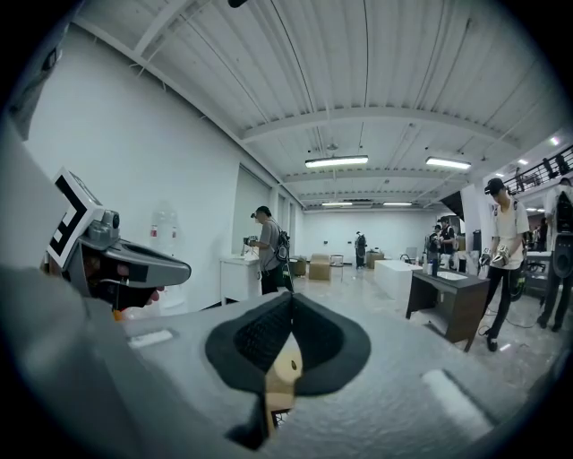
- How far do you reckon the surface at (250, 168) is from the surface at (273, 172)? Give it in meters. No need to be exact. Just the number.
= 0.7
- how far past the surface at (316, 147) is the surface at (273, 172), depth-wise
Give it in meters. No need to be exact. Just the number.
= 0.7
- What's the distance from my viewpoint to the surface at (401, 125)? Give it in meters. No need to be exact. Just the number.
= 1.5
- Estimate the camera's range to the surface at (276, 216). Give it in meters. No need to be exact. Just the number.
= 3.9
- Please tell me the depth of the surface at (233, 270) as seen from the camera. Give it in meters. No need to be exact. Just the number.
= 1.8
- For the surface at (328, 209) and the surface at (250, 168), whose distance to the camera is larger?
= surface at (328, 209)
